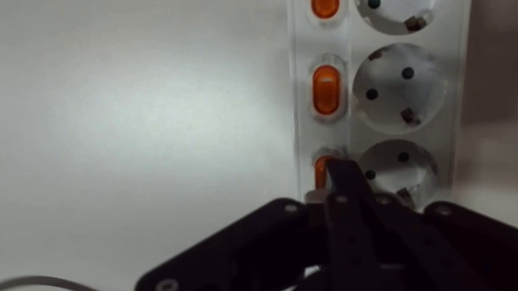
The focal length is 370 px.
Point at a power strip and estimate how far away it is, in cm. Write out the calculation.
Location: (380, 12)
Edges: (293, 85), (462, 85)
Apparent size = 462 - 293 = 169 px
Physical size ≈ 7.5 cm
Distance from the camera = focal length · physical size / apparent size = 370 · 7.5 / 169 = 16.4 cm
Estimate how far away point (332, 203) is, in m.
0.12
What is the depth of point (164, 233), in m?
0.25
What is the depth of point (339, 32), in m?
0.16
